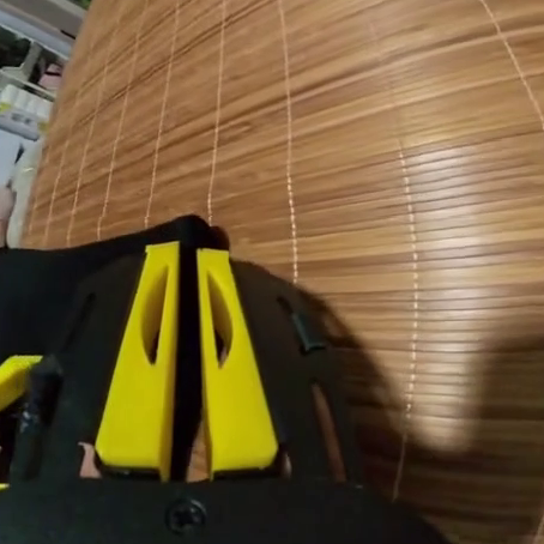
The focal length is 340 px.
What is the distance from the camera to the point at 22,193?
634 millimetres

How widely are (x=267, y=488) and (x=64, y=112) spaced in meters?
0.590

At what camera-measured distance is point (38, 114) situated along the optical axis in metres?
1.818

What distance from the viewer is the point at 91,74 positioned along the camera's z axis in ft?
1.338

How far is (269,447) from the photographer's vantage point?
0.064 meters

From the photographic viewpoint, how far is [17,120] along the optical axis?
5.929ft

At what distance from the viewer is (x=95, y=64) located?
411 mm

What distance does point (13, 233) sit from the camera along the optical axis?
2.033 feet

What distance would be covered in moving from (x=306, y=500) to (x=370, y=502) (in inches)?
0.48

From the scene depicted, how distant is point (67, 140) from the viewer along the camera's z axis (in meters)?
0.403

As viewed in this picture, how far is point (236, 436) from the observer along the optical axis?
2.53 inches

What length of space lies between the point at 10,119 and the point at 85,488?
108.62 inches

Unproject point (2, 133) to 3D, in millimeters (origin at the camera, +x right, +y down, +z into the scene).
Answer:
(-1952, -1061, 1837)

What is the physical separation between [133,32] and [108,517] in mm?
511

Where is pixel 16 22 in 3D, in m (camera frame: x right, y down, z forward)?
(-1.648, -1.762, 1.465)

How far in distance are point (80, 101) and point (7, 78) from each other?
2.182 metres

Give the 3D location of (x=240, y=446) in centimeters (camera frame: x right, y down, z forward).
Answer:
(-0.5, 3.5, 6.3)

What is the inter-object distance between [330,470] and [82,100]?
539 mm
